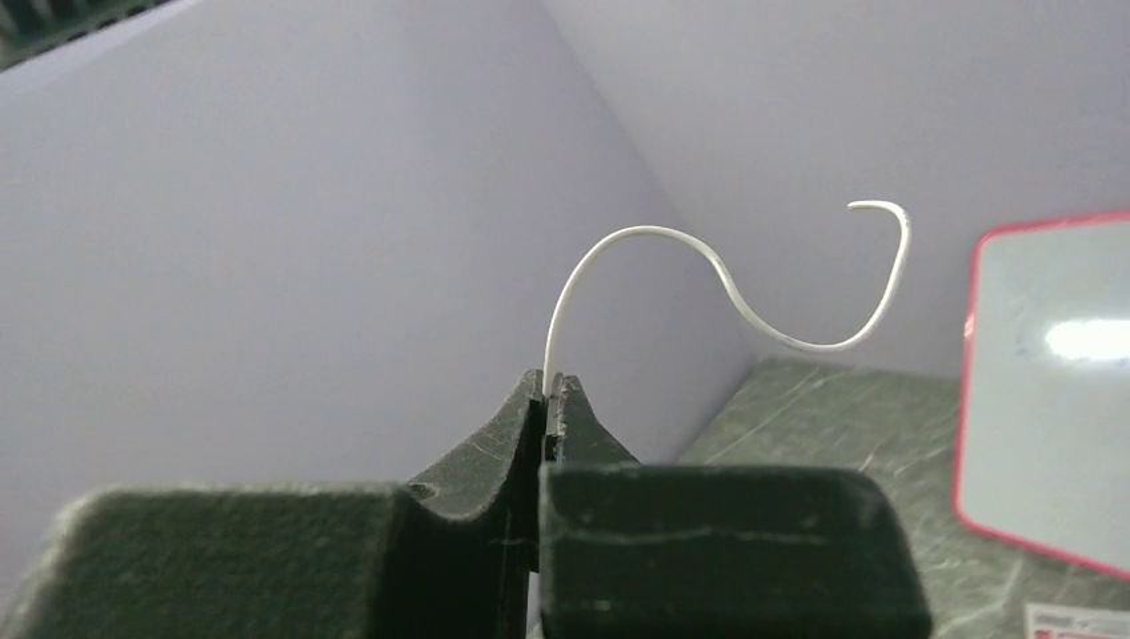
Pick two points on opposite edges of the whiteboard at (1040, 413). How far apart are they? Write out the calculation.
Real size ≈ 29.8 cm
Opposite edges: (1040, 221), (1040, 550)
Size in the image = 550 − 221 = 329 px
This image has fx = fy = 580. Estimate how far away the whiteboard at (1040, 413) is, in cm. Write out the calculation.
Depth = focal length × real size / size in the image = 580 × 29.8 / 329 = 52.5 cm
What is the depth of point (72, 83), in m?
0.58
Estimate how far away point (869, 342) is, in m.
0.80
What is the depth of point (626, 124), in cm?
88.3
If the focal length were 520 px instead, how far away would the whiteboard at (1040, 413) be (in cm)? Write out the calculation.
Depth = focal length × real size / size in the image = 520 × 29.8 / 329 = 47.1 cm
